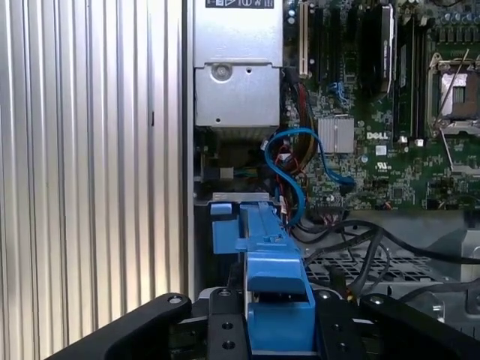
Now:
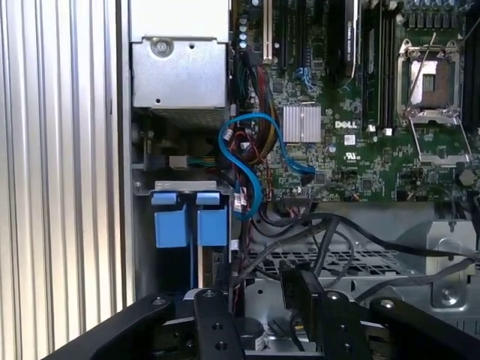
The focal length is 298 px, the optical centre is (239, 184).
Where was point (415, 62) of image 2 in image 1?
[445, 75]
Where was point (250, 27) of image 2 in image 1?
[286, 44]
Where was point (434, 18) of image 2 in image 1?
[464, 32]
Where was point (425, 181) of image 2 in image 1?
[456, 190]
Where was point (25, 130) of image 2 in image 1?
[74, 142]
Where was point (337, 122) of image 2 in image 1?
[368, 133]
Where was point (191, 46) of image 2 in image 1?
[248, 71]
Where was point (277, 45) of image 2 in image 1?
[312, 61]
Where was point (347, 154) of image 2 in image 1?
[378, 164]
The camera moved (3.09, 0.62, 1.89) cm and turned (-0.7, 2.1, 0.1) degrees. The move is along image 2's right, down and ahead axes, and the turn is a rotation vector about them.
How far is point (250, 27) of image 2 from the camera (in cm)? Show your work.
Match in image 1: (286, 44)
Lens distortion: small
With the camera's turn undone = (286, 44) rotated by (0.7, -2.1, -0.1) degrees = (275, 40)
Parallax in x = 275 - 250 = 25 px
Pixels from centre = 275 - 239 = 36 px
Depth = (focal length * move right - pixels from centre * move ahead) / parallax = (298 * 3.09 - 36 * 1.89) / 25 = (920.82 - 68.04) / 25 = 852.78 / 25 = 34.1 cm
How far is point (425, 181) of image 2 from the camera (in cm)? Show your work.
Match in image 1: (456, 190)
Lens distortion: small
With the camera's turn undone = (456, 190) rotated by (0.7, -2.1, -0.1) degrees = (440, 186)
Parallax in x = 440 - 425 = 15 px
Pixels from centre = 440 - 239 = 201 px
Depth = (focal length * move right - pixels from centre * move ahead) / parallax = (298 * 3.09 - 201 * 1.89) / 15 = (920.82 - 379.89) / 15 = 540.93 / 15 = 36.1 cm
